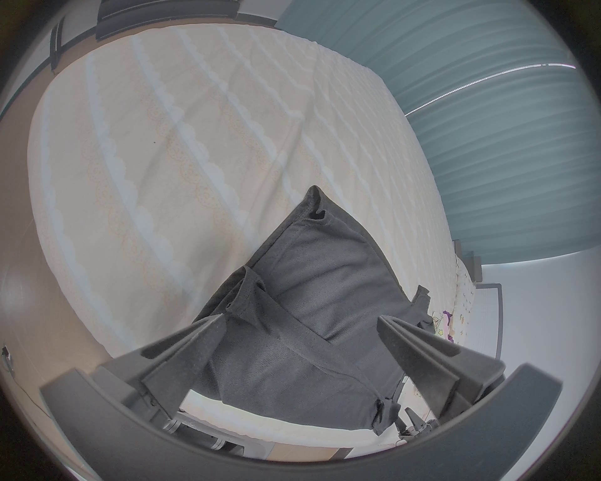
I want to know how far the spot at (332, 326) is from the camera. Around 19.2 centimeters.
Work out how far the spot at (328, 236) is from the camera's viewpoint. Around 20.6 centimeters.
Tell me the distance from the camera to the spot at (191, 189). Around 12.7 centimeters.
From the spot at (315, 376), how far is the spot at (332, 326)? Around 7.0 centimeters.
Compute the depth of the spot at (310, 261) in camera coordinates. Around 18.6 centimeters.
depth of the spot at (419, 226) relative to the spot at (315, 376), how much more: Around 29.0 centimeters.
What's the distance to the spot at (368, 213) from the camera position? Around 27.7 centimeters.
